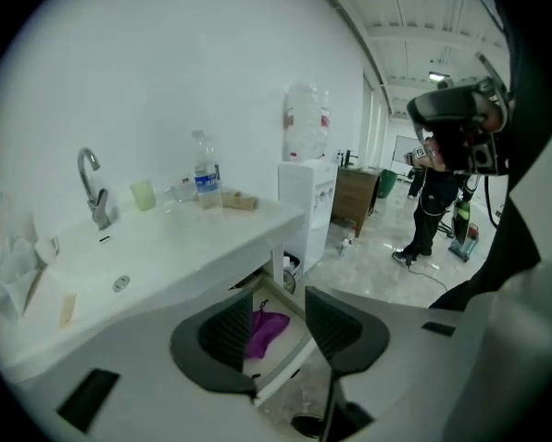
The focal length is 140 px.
- Which one is more in the foreground, the surface at x=300, y=114 or the surface at x=353, y=259? Tell me briefly.
- Closer: the surface at x=300, y=114
- What's the distance from my viewpoint to the surface at x=273, y=205? Tell me briefly.
- 0.39 metres, roughly.
- what's the real distance the surface at x=273, y=205 to the surface at x=300, y=114
Answer in a sentence.
- The distance is about 0.65 metres.
- At what distance from the camera does the surface at x=365, y=146 appear? Tell me briefly.
- 2.49 metres, roughly.
- Is the camera more than 0.7 metres away from the surface at x=164, y=229? Reply YES or NO.
- NO
